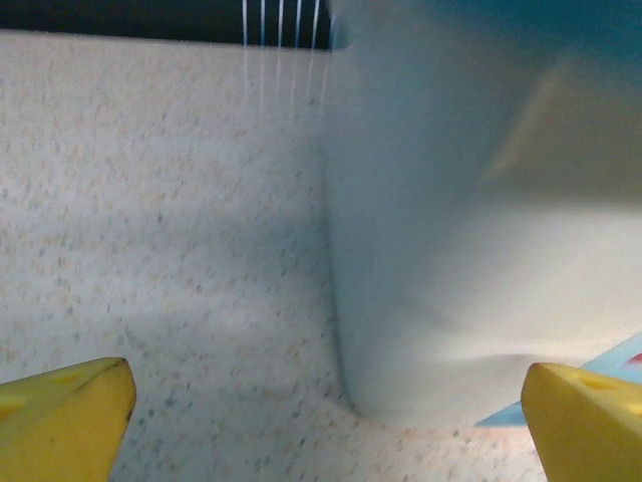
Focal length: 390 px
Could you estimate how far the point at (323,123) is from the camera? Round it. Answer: 0.32 m
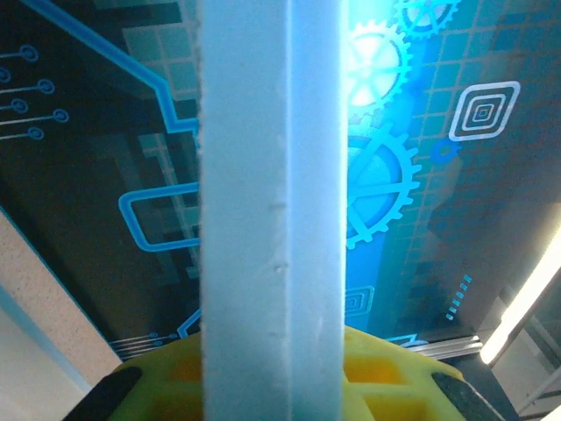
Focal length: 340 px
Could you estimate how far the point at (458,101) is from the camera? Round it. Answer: 0.49 m
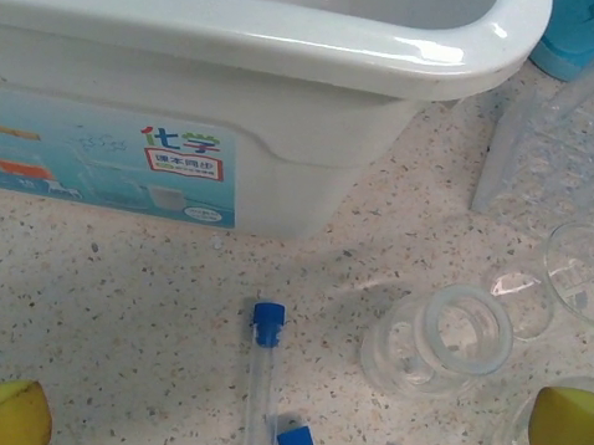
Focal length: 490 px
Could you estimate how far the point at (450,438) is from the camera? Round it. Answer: 0.24 m
